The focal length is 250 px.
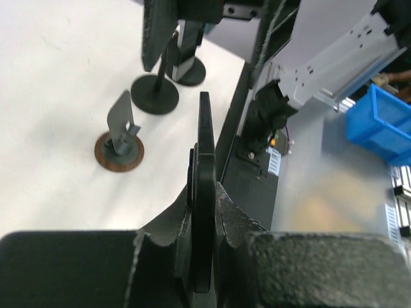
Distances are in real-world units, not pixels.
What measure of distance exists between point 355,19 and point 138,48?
1.865 feet

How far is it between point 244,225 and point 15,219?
0.441 m

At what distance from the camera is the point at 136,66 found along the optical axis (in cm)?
61.6

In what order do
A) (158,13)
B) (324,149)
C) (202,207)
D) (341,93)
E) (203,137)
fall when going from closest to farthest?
(202,207) → (203,137) → (158,13) → (324,149) → (341,93)

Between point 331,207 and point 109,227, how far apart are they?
0.515 metres

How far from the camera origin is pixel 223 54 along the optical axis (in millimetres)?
755

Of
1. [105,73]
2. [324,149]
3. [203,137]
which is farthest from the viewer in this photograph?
[324,149]

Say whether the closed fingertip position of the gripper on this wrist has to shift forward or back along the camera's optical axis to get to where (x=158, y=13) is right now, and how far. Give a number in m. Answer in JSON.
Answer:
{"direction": "forward", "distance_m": 0.028}

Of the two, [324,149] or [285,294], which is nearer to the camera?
[285,294]

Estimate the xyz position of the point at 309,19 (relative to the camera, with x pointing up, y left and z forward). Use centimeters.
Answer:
(38.1, -28.2, 68.3)

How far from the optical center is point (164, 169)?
0.516 m

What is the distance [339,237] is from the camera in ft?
0.110

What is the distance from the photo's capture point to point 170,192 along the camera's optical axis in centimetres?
49.9

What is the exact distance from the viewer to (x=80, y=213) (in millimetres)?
424

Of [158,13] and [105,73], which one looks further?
[105,73]

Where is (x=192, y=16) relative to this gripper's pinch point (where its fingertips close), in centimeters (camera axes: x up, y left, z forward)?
(14.5, 1.2, 7.6)

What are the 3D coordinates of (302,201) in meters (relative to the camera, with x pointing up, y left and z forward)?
(-0.104, -0.230, 0.603)

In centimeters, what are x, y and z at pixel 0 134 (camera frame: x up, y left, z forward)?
(4.1, 36.0, 43.6)

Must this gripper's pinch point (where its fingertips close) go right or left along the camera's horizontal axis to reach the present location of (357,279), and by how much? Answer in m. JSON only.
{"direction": "right", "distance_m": 0.020}

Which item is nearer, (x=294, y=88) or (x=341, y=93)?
(x=294, y=88)

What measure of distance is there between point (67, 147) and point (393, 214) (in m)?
0.827

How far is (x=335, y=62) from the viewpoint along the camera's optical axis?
0.442 meters

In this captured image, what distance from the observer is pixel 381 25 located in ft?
1.294

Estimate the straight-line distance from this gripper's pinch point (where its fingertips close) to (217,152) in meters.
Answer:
0.435

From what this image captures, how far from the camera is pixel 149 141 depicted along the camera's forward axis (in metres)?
0.532

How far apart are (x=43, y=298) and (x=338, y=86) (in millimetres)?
931

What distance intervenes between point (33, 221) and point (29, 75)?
30.0 cm
